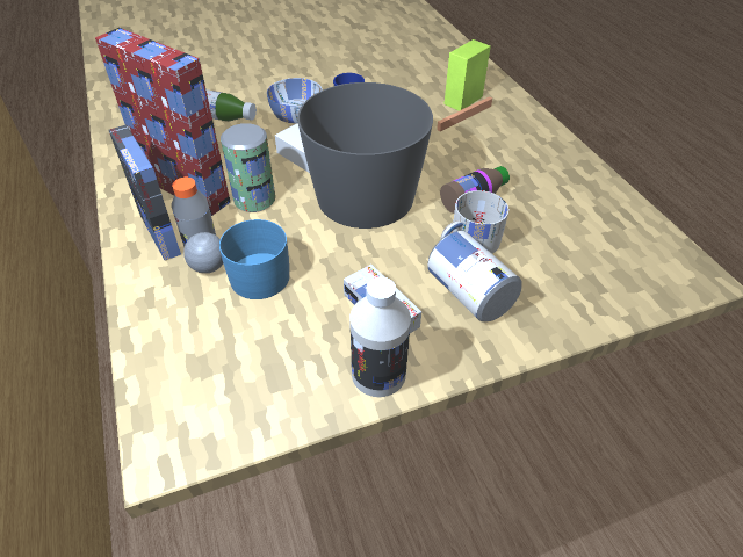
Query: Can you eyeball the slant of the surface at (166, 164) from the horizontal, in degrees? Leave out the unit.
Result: 90
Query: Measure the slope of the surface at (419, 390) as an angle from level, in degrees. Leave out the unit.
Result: 0
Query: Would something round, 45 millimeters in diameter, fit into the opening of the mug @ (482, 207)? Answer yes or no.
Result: yes
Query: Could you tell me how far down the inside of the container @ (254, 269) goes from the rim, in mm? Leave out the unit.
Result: 62
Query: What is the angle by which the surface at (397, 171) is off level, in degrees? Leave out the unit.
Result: 83
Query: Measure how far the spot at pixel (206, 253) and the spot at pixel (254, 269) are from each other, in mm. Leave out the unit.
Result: 85
